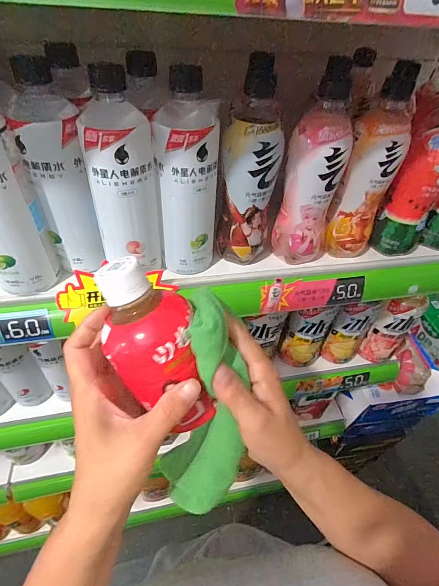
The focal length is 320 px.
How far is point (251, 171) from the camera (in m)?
0.34
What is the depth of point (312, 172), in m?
0.35
